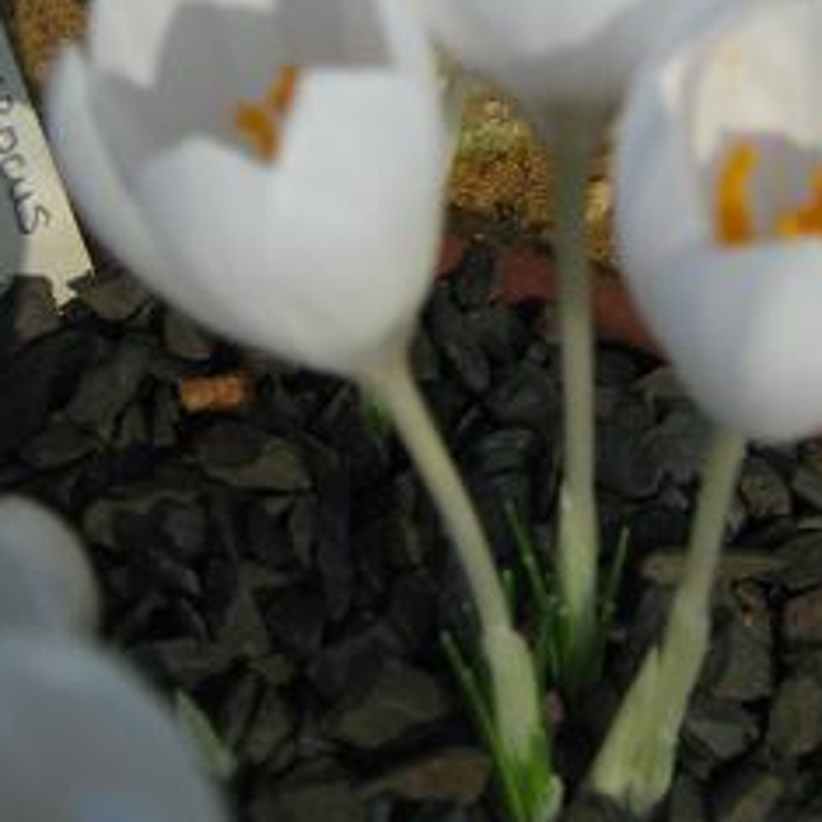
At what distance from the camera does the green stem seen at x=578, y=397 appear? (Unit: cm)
Around 31.0 cm.
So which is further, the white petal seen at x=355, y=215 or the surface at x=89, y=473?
The surface at x=89, y=473.
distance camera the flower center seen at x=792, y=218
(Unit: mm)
Around 282 mm.
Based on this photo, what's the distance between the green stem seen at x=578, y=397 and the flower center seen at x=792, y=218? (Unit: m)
Around 0.037 m.
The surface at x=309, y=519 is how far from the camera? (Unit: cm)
Around 36.2 cm.
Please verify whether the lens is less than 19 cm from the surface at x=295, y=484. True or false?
False.
